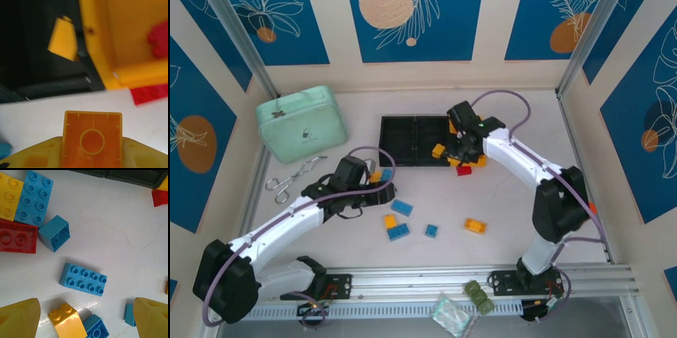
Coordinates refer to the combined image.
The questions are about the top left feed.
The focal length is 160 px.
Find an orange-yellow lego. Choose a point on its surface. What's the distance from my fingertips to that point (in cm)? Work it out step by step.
Where the fingertips would meet: at (91, 146), depth ≈ 9.4 cm
Orange-yellow lego: at (91, 143), depth ≈ 8.0 cm
Forward = object depth - fingertip depth = 8.0 - 9.4 = -1.4 cm
Right of the fingertips ≈ 0.0 cm
Down from the fingertips ≈ -0.7 cm
Distance = sqrt(forward^2 + right^2 + down^2) = sqrt((-1.4)^2 + 0.0^2 + (-0.7)^2) = 1.6 cm
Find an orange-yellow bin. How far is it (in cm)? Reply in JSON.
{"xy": [163, 71], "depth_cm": 15.1}
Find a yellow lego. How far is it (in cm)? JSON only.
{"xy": [64, 40], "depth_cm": 18.1}
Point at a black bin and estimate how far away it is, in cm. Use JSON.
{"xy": [21, 52], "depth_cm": 21.7}
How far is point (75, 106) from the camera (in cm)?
22.7
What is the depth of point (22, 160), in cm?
6.5
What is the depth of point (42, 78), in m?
0.232
